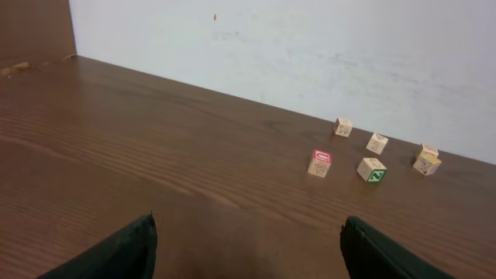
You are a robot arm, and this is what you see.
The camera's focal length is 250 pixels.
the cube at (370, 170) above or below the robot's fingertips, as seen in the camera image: above
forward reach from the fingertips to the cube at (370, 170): 0.284 m
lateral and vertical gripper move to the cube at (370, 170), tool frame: right: 0.202 m / down: 0.158 m
